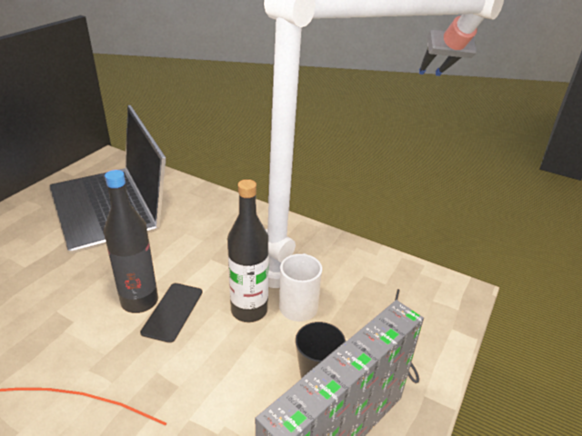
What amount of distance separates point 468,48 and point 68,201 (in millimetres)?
1032

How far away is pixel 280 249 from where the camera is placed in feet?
3.306

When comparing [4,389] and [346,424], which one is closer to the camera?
[346,424]

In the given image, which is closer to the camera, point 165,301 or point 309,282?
point 309,282

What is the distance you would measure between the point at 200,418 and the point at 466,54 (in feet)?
3.051

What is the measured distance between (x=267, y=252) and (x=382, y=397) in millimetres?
318

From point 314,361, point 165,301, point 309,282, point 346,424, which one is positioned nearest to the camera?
point 346,424

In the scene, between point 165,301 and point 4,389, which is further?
point 165,301

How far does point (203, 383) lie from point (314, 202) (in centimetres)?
166.8

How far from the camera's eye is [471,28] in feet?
3.424

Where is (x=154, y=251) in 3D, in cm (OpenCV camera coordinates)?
(-31.5, 7.7, 115.8)

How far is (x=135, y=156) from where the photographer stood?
51.44 inches

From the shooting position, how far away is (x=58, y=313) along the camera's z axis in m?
0.996

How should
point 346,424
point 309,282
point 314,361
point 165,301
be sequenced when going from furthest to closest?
point 165,301
point 309,282
point 314,361
point 346,424

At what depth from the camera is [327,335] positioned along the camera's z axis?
0.891 m

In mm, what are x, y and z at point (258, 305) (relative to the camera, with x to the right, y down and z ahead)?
(-63, 170, 975)

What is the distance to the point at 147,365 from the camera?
2.970ft

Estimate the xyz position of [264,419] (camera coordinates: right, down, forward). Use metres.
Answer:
(-0.032, 0.242, 0.604)

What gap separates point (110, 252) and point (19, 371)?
257 mm

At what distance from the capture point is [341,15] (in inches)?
32.22

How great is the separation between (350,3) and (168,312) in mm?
661

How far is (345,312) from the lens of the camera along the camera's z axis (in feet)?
3.369

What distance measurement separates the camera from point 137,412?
0.826m
